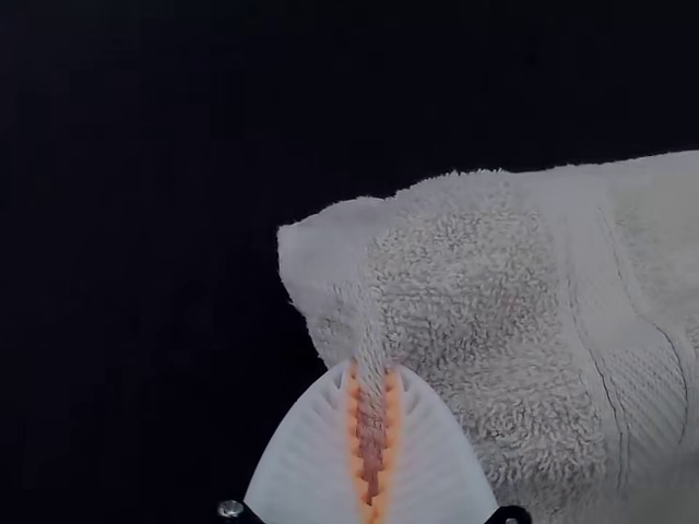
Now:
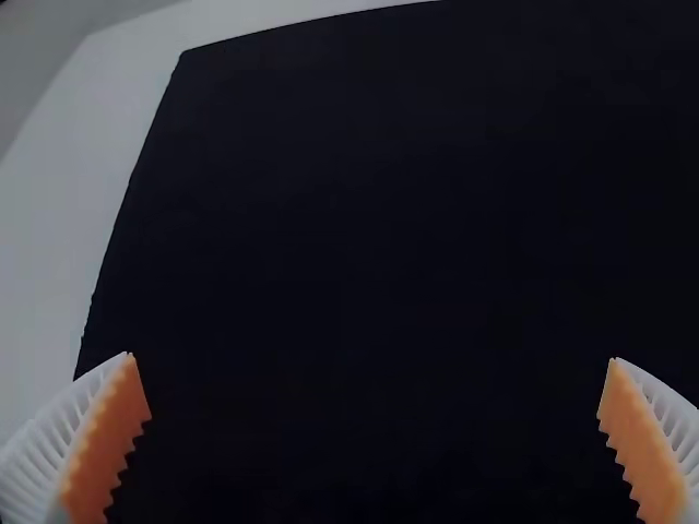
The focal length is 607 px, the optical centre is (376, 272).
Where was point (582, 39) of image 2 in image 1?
out of view
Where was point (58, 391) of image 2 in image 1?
out of view
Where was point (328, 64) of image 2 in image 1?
out of view
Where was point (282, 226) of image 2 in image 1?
out of view
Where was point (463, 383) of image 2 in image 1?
[174, 312]
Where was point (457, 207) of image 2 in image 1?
[170, 50]
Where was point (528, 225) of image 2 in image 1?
[266, 57]
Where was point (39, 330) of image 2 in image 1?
out of view
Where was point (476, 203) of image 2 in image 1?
[196, 39]
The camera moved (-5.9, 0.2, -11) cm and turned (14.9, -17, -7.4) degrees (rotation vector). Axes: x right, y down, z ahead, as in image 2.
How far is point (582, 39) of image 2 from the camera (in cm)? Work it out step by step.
In image 1: out of view, so can't triangulate
Depth ≈ 52.0 cm
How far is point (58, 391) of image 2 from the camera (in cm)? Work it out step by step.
In image 1: out of view, so can't triangulate
Depth ≈ 34.3 cm
